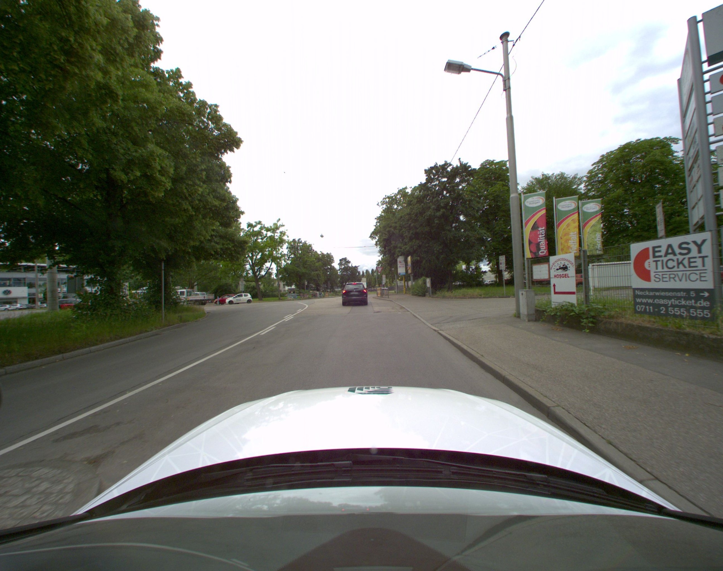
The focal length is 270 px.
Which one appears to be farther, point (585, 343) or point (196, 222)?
point (196, 222)

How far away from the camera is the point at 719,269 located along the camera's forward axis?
4.19 m

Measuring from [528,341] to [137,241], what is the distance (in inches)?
610

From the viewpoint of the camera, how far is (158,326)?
38.1ft

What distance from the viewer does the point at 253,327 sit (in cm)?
1065

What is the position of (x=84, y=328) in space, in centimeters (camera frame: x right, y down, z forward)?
(-876, 137, 839)

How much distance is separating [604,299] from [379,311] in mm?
9179

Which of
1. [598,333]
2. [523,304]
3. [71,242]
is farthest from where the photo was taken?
[71,242]

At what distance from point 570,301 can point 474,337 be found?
8.26 ft

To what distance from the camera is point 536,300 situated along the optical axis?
8.29 metres

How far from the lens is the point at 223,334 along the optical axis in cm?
954

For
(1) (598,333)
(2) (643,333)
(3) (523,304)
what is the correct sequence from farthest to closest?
(3) (523,304) > (1) (598,333) > (2) (643,333)

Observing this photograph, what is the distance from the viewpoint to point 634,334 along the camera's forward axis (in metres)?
4.96

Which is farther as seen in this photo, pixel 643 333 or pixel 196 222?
pixel 196 222

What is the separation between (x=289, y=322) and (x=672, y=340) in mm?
11034

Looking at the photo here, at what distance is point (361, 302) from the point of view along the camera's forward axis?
18.8m

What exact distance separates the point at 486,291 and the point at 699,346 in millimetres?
19594

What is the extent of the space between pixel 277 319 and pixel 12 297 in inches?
4440

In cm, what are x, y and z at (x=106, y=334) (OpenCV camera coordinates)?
(-856, 165, 890)

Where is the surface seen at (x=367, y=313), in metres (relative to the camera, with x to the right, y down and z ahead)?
(0.06, 1.45, 13.43)

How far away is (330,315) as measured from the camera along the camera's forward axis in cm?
1317

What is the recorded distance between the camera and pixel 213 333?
10.0m

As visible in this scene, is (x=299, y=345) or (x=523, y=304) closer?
(x=299, y=345)
